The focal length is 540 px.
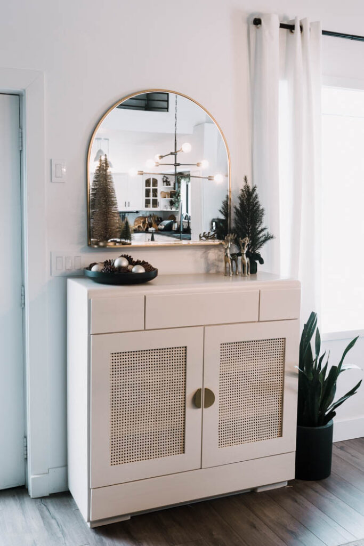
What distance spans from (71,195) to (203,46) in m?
1.07

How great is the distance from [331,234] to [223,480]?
1.78 meters

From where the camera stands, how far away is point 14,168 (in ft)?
8.57

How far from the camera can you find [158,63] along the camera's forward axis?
2.75 metres

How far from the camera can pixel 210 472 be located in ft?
8.38

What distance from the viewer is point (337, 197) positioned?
356 centimetres

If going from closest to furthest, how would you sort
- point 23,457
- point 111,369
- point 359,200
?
1. point 111,369
2. point 23,457
3. point 359,200

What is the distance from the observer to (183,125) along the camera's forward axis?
9.25ft

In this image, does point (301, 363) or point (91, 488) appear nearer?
point (91, 488)

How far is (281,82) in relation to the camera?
3070 mm

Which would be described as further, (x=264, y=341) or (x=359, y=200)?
(x=359, y=200)

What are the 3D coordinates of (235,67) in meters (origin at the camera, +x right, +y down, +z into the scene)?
(0.29, -1.12, 2.94)

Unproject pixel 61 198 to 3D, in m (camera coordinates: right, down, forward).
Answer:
(-0.59, -0.36, 2.63)

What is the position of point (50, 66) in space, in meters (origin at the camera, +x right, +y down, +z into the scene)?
(-0.62, -0.97, 2.53)

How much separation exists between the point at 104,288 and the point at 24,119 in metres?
0.92

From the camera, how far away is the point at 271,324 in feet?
8.59

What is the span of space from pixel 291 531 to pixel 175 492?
539mm

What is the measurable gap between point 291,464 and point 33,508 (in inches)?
50.6

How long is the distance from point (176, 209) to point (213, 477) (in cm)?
135

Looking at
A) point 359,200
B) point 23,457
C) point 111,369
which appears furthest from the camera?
point 359,200

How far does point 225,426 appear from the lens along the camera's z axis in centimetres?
257

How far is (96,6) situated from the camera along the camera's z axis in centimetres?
259
